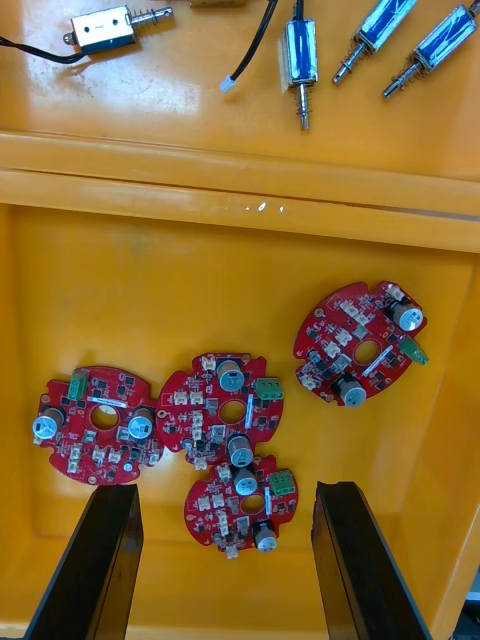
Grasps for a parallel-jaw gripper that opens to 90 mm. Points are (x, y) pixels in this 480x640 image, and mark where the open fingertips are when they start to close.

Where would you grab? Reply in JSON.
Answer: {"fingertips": [[288, 314], [367, 400]]}

